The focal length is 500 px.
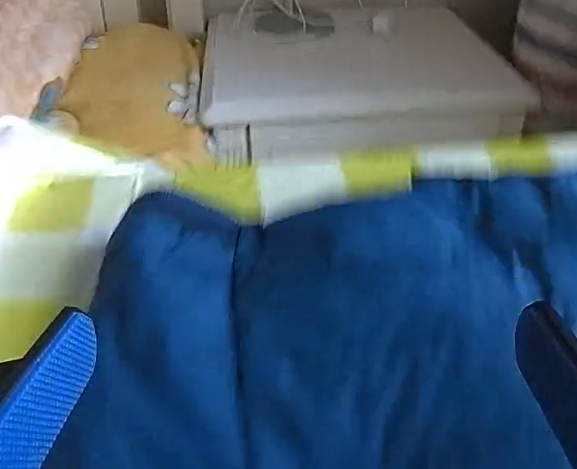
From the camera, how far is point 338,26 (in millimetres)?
890

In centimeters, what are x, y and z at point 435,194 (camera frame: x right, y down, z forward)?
(8.4, -2.2, 28.1)

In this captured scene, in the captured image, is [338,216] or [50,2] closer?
[338,216]

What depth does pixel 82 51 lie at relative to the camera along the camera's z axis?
0.808 m

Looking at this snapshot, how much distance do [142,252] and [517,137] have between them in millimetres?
724

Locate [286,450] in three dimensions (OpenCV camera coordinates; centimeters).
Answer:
(-0.1, 8.5, 18.7)

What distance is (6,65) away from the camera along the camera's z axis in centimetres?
64.6

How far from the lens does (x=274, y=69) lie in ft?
2.538

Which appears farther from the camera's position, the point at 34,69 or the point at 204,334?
the point at 34,69

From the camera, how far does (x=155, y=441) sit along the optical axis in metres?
0.182

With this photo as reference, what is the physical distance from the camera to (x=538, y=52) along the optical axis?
30.08 inches

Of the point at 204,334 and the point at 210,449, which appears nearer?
the point at 210,449

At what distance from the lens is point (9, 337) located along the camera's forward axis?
9.53 inches

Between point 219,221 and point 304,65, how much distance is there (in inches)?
22.92

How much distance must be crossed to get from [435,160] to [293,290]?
0.166 meters

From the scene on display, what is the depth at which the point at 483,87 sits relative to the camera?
0.739 meters

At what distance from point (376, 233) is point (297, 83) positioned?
53.6 cm
